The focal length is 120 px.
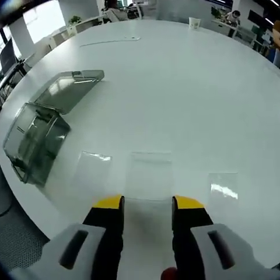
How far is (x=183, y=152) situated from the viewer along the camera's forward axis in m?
0.150

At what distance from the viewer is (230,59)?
0.883 feet

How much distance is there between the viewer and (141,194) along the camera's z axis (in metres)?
0.133

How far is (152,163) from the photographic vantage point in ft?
0.485

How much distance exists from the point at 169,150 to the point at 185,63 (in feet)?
0.760

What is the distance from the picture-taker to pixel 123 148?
0.160 m

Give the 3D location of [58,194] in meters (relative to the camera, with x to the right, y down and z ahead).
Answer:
(-0.119, 0.079, 0.137)

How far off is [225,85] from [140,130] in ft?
0.704

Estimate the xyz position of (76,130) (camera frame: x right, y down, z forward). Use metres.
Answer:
(-0.104, -0.015, 0.181)

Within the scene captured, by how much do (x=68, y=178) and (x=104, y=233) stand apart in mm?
122

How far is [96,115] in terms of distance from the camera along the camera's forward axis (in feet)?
0.621

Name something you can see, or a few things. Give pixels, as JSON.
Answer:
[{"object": "fixture", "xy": [35, 140]}, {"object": "cup", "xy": [194, 22]}, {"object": "clear divider sheet", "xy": [149, 174]}]

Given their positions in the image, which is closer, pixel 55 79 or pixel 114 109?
pixel 114 109

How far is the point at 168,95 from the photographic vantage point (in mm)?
194

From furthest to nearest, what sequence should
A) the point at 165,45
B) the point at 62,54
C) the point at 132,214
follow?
the point at 62,54
the point at 165,45
the point at 132,214

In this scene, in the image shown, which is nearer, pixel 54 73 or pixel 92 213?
pixel 92 213

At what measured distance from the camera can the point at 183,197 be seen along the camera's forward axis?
0.318 feet

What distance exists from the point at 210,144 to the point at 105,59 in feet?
1.083
